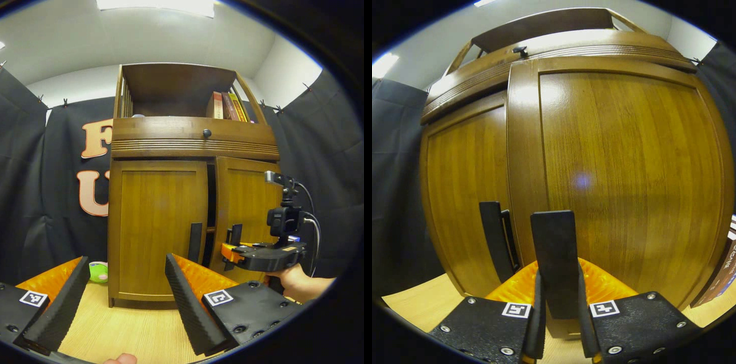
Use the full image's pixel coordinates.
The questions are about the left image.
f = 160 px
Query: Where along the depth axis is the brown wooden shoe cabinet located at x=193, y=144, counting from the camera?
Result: approx. 49.3 cm
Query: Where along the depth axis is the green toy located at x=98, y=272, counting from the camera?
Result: approx. 56.2 cm
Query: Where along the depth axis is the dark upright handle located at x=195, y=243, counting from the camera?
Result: approx. 43.2 cm
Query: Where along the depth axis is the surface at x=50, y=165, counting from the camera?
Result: approx. 82.2 cm
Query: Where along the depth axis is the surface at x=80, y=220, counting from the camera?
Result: approx. 87.0 cm
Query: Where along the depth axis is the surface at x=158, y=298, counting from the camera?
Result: approx. 41.6 cm
